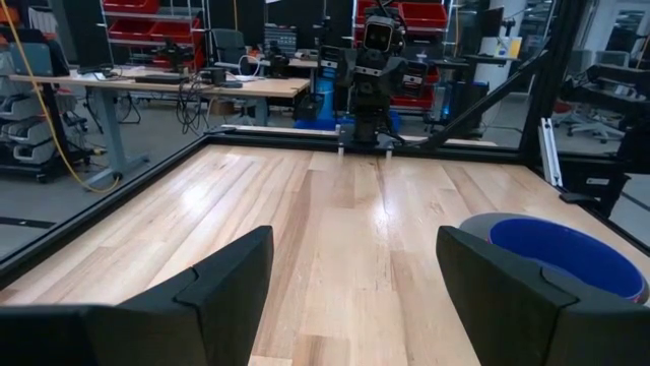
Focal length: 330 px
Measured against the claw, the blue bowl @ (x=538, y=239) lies right.
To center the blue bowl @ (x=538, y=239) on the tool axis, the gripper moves 219 millimeters right and 120 millimeters down.
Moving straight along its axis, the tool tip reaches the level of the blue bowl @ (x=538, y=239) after 219 millimeters.
